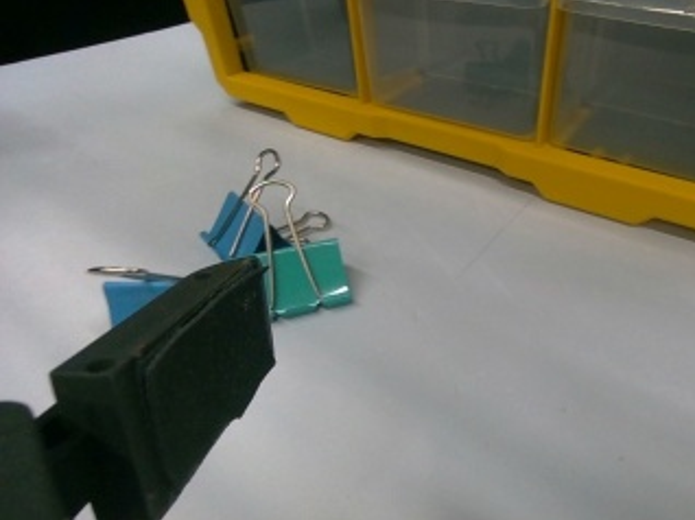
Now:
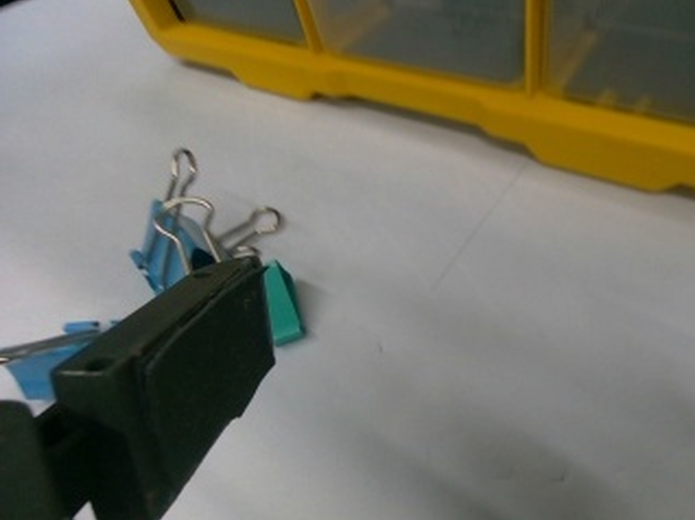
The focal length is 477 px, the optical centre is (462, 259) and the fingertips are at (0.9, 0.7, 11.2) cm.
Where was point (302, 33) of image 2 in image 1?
[355, 86]
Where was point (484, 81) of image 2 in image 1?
[503, 133]
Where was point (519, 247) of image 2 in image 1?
[527, 255]
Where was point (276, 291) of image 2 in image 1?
[332, 264]
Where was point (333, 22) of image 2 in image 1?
[380, 81]
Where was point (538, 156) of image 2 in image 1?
[543, 193]
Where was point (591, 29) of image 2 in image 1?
[585, 106]
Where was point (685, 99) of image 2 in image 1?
[658, 155]
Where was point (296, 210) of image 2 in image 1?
[340, 217]
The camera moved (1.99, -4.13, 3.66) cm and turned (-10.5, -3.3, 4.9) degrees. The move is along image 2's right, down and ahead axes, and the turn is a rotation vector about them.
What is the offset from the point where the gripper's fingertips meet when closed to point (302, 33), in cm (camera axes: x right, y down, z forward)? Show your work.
Same point in image 1: (355, 86)
Lens distortion: small
With the camera's turn undone = (355, 86) rotated by (10.5, 3.3, -4.9) degrees = (356, -8)
Disparity in x = 356 - 302 = 54 px
Pixels from centre = 356 - 462 = -106 px
Depth = (focal length · move right - pixels from centre · move ahead) / disparity = (477 · 1.99 - (-106) · 3.66) / 54 = (949.23 - (-387.96)) / 54 = 1337.19 / 54 = 24.8 cm
Right of the camera ≈ -8.4 cm
Down from the camera ≈ -11.9 cm
Offset = (right, down, depth) - fingertips = (-8.4, -11.9, 24.8) - (0.9, 0.7, 11.2) = (-9.3, -12.6, 13.6) cm
Is that point where the fingertips would close? no
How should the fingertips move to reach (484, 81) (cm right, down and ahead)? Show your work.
Same point in image 1: (503, 133)
Lens distortion: small
With the camera's turn undone = (503, 133) rotated by (10.5, 3.3, -4.9) degrees = (519, 28)
Disparity in y = 28 - 81 = -53 px
Pixels from centre = 28 - 259 = -231 px
Depth = (focal length · move down - pixels from centre · move ahead) / disparity = (477 · (-4.13) - (-231) · 3.66) / (-53) = (-1970.01 - (-845.46)) / (-53) = -1124.55 / (-53) = 21.2 cm
Right of the camera = (x - centre x) · depth / focal length = (484 - 462) · 21.2 / 477 = 1.0 cm
Down from the camera = (y - centre y) · depth / focal length = (81 - 259) · 21.2 / 477 = -7.9 cm
Offset = (right, down, depth) - fingertips = (1.0, -7.9, 21.2) - (0.9, 0.7, 11.2) = (0.1, -8.6, 10.0) cm
Is that point where the fingertips would close? no
